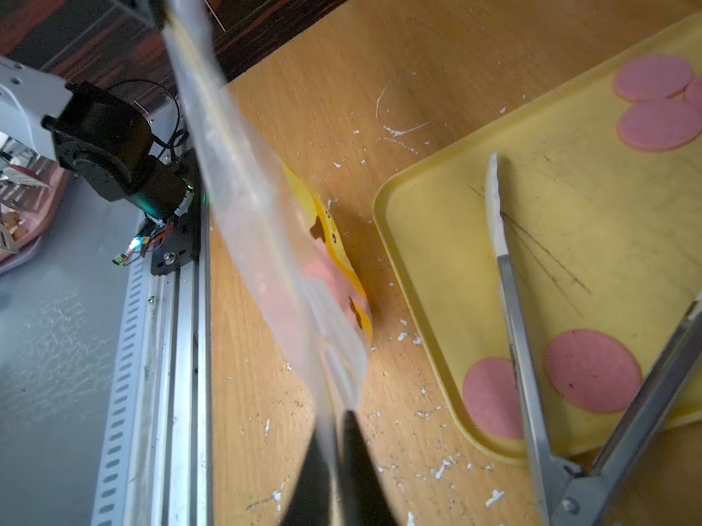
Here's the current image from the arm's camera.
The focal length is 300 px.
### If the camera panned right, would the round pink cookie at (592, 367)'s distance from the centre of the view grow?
No.

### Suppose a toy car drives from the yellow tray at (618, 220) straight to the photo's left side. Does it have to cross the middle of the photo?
Yes.

